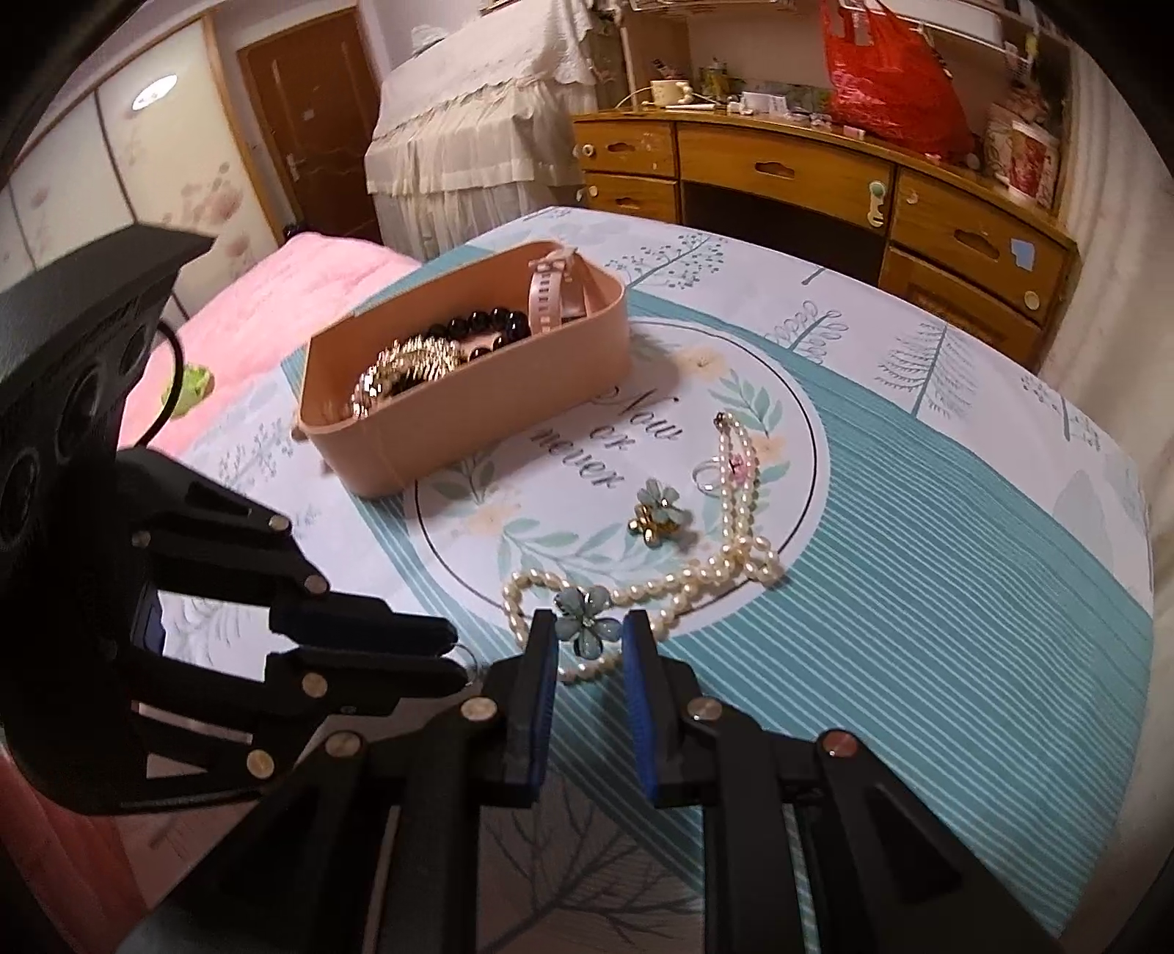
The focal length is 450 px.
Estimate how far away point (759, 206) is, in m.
0.739
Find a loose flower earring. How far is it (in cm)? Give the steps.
Position in the image: (657, 513)
Endpoints: (642, 540), (675, 490)
Size in the image = √((675 − 642)² + (540 − 490)²) = 60 px
Physical size ≈ 2.4 cm
Depth = focal length × physical size ÷ size in the image = 450 × 2.4 ÷ 60 = 18.0 cm
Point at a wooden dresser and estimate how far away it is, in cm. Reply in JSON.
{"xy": [806, 177], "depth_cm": 60.4}
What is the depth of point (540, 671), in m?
0.093
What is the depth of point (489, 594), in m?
0.167
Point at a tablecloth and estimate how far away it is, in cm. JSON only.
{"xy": [952, 586], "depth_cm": 13.4}
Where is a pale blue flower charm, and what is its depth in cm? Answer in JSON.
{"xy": [584, 614], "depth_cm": 13.8}
